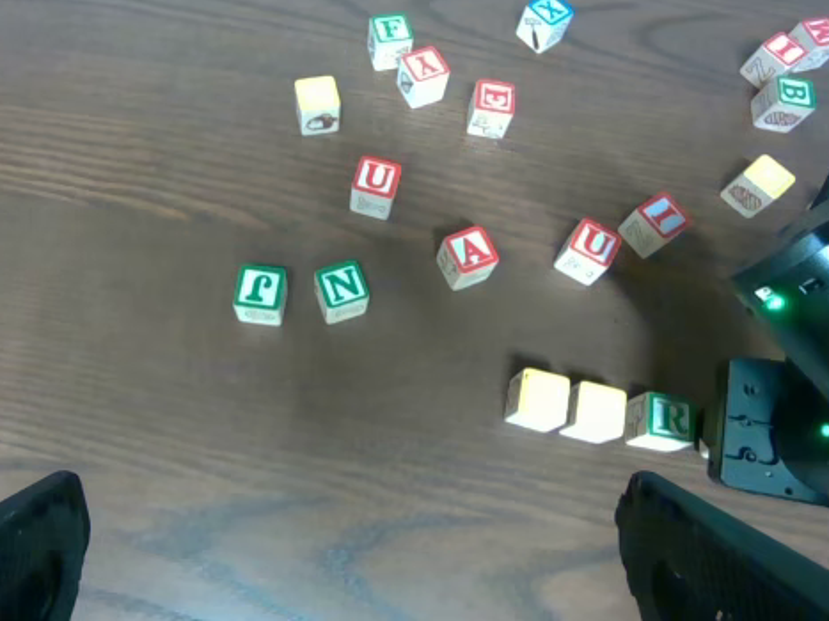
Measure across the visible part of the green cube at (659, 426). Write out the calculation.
Actual size ≈ 3.5 cm
Opposite edges: (657, 449), (663, 394)
Size in the image = sqrt((663 - 657)^2 + (449 - 394)^2) = 55 px
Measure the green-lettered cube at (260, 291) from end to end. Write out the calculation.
Actual size ≈ 3.8 cm
Opposite edges: (256, 323), (264, 267)
Size in the image = sqrt((264 - 256)^2 + (323 - 267)^2) = 57 px
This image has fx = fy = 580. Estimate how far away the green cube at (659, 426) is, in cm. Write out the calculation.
Depth = focal length * actual size / size in the image = 580 * 3.5 / 55 = 36.9 cm
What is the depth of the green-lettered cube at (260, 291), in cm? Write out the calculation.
Depth = focal length * actual size / size in the image = 580 * 3.8 / 57 = 38.7 cm
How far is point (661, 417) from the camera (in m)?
0.355
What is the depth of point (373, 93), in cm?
47.5
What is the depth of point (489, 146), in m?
0.460
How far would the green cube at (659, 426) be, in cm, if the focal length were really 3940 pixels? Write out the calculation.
Depth = focal length * actual size / size in the image = 3940 * 3.5 / 55 = 250.7 cm
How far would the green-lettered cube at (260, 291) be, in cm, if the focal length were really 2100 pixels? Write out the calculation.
Depth = focal length * actual size / size in the image = 2100 * 3.8 / 57 = 140.0 cm
